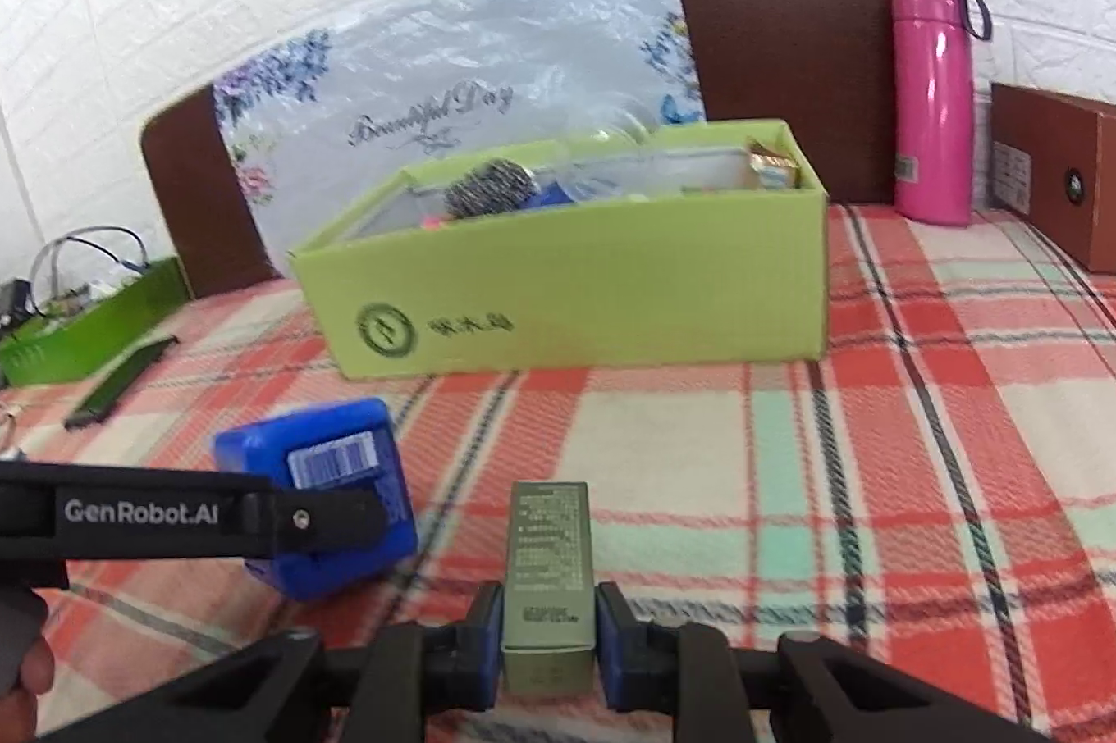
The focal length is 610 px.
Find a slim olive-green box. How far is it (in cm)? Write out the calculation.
Position in the image: (549, 573)
Opposite edges: (503, 590), (595, 590)
Size in the image = 595 - 503 = 92 px
True size ≈ 2.0 cm
Distance = focal length × true size / size in the image = 610 × 2.0 / 92 = 13.3 cm
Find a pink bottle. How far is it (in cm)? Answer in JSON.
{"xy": [935, 89], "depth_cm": 31.5}
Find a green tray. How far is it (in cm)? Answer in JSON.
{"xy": [93, 319], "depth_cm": 56.7}
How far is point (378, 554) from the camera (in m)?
0.195
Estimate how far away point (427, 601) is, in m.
0.208
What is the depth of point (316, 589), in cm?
18.7
